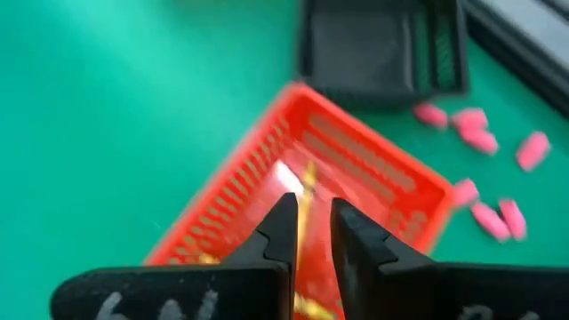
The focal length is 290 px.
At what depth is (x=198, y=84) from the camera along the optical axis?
0.788 ft

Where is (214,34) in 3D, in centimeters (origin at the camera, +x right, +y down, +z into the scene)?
(-6.3, -11.3, 25.6)

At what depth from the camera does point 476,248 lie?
204 millimetres

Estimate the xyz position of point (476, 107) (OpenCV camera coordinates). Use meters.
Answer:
(0.154, -0.044, 0.232)

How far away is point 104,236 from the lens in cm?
20.3

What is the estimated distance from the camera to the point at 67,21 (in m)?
0.25

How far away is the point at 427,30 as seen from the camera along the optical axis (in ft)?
0.74

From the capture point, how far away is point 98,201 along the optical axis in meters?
0.21

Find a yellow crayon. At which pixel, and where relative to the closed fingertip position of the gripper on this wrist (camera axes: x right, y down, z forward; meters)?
[306,181], offset (0.004, -0.004, 0.102)

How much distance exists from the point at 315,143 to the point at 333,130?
0.03m

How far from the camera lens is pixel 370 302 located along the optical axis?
6.7 centimetres

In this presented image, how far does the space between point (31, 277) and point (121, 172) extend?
8.8 centimetres

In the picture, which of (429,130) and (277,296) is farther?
(429,130)

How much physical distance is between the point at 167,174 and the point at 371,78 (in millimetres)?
178

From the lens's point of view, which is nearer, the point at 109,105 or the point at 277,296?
the point at 277,296

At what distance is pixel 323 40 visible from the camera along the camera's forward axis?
0.25m

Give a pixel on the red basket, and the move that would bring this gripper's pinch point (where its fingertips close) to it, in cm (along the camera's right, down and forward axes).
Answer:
(382, 169), offset (5.0, -1.4, 7.2)

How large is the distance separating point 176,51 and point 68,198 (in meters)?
0.14

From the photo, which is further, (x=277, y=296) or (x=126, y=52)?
(x=126, y=52)
